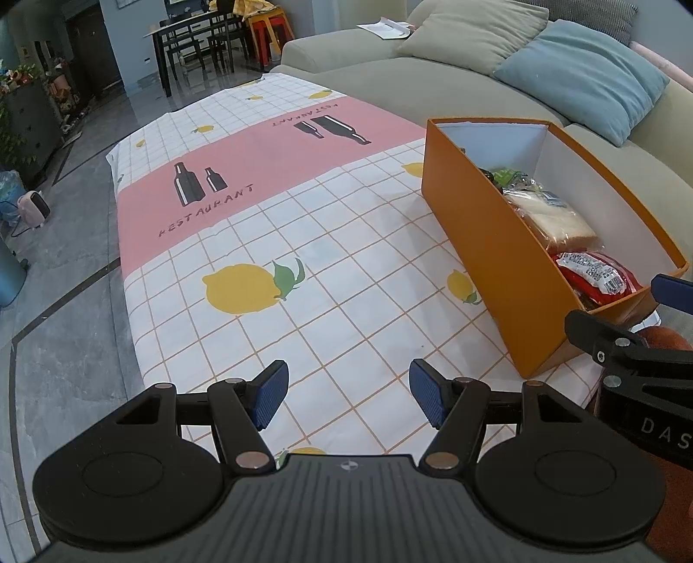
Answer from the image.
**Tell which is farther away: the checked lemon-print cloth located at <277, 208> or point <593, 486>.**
The checked lemon-print cloth located at <277, 208> is deeper.

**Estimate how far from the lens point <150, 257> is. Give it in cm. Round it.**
I'd estimate 39 centimetres.

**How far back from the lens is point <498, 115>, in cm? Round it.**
About 60 centimetres from the camera.

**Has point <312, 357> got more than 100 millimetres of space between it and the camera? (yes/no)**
yes

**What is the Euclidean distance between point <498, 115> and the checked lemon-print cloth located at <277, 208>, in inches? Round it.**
About 22 inches, straight-line.

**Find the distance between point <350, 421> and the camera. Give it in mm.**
Around 258 millimetres.

